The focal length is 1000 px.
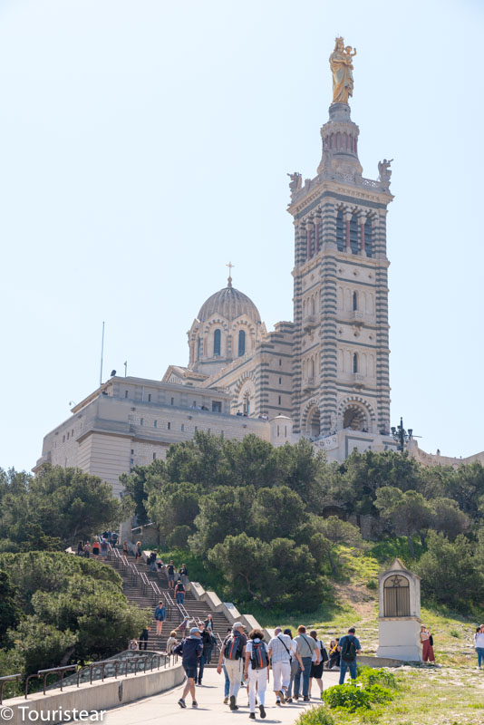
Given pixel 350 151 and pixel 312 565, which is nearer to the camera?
pixel 312 565

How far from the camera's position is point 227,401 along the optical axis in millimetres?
72875

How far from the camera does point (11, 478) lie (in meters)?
54.2

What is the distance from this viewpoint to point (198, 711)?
17.0m

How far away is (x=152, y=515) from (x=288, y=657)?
2997 cm

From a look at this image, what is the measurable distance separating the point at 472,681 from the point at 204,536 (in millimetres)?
22408

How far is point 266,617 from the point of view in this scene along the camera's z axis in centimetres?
3806

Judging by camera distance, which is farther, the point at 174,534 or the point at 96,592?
the point at 174,534

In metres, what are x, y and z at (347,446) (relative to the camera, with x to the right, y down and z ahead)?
(6.81, 5.41, 64.75)

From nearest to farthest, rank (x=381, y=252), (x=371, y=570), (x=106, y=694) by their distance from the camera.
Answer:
(x=106, y=694)
(x=371, y=570)
(x=381, y=252)

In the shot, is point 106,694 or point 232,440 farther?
point 232,440

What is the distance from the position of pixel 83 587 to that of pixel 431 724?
15457 mm

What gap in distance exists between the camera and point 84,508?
46656 millimetres

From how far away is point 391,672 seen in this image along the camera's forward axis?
19906mm

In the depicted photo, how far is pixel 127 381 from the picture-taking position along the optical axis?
68125mm

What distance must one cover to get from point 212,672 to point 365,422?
46.8 meters

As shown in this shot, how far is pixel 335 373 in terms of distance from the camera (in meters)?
70.3

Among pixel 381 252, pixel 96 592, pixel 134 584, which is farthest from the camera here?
pixel 381 252

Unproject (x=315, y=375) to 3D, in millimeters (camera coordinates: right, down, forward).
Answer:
(5302, 943, 72062)

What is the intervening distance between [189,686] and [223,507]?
25.5 meters

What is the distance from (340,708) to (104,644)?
11.5m

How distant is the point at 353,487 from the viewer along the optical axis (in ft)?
181

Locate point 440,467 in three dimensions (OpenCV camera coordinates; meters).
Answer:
(12.39, 6.55, 62.84)
